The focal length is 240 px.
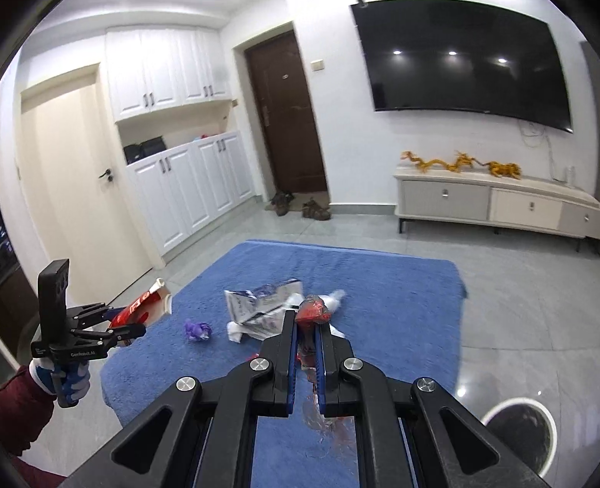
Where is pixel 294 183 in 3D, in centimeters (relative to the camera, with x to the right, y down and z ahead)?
(-7.1, -73.2, 281.9)

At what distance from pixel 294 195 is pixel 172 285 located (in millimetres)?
1740

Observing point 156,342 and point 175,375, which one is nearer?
point 175,375

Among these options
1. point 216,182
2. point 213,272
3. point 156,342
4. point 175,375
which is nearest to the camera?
point 175,375

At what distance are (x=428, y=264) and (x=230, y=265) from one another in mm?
483

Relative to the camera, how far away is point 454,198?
121.0 cm

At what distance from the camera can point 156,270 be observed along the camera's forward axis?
6.062ft

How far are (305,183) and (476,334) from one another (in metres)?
2.388

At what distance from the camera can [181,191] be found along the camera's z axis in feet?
6.488

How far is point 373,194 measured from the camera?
70.65 inches

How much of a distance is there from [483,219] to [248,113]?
251.3 cm

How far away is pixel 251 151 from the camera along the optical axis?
261.7 centimetres

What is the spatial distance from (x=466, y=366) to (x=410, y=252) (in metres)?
0.795

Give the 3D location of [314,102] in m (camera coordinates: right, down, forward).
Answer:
(0.106, -1.105, 1.615)

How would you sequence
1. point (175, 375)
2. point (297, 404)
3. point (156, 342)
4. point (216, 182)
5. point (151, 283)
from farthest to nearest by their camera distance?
point (216, 182)
point (151, 283)
point (156, 342)
point (175, 375)
point (297, 404)

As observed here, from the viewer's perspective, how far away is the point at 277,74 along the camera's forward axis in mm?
2164

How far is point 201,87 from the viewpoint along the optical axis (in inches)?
75.76

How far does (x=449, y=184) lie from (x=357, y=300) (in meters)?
1.197

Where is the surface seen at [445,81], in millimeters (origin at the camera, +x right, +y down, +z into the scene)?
(911, -1057, 1033)

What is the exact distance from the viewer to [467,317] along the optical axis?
2.559ft

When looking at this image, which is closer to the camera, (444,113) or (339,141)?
(444,113)

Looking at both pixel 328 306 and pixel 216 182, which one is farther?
pixel 216 182

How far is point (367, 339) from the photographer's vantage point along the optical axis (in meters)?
0.327
